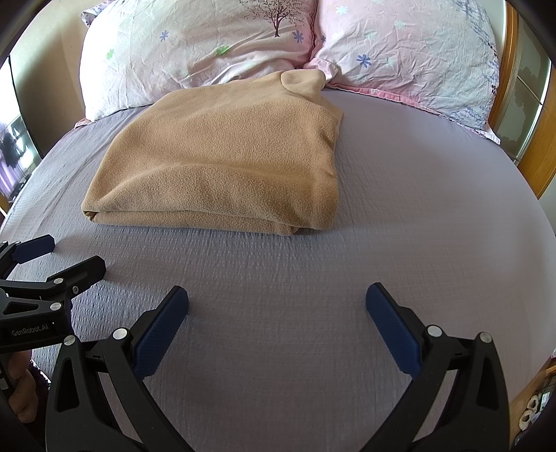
Looking at this photo, what's the depth of the surface at (316,398)?
a: 32 millimeters
b: 79 millimeters
c: 124 millimeters
d: 50 millimeters
b
distance the surface at (360,260) and the surface at (372,268)
9 millimeters
The surface at (230,67) or the surface at (181,283): which one is nearer the camera?
a: the surface at (181,283)
b: the surface at (230,67)
a
How far from the camera would you say the surface at (168,142) is?
a: 300 millimeters
b: 142 millimeters
c: 32 millimeters
d: 67 millimeters
b
what is distance of the surface at (365,323) to the camera
a: 102 millimeters
b: 24 millimeters
c: 63 millimeters
d: 39 millimeters
a
Estimate depth: the surface at (372,268).
a: 122 millimeters
b: 213 millimeters
c: 40 millimeters
d: 70 millimeters
a
In this picture, how far from the camera is the surface at (360,260)?
a: 126 millimeters
b: 226 millimeters
a
